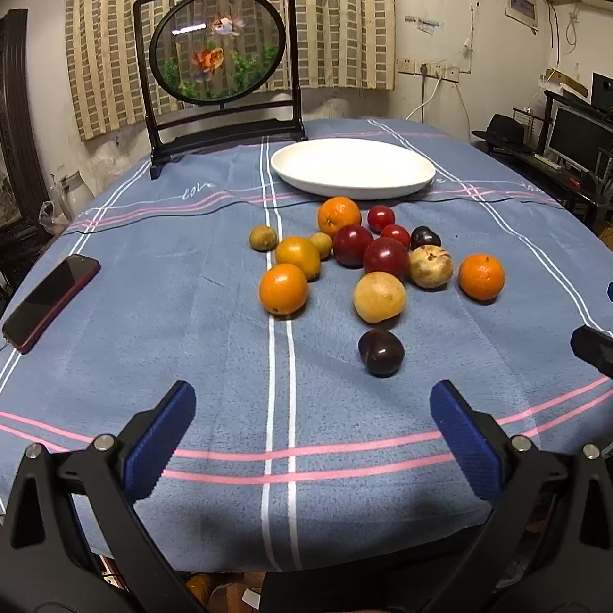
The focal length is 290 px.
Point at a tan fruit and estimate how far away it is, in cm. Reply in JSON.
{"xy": [378, 292], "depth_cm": 19.8}
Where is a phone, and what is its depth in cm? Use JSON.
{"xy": [77, 271], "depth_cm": 27.7}
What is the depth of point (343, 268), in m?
0.265
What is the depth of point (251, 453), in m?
0.139
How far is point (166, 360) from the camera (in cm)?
19.4
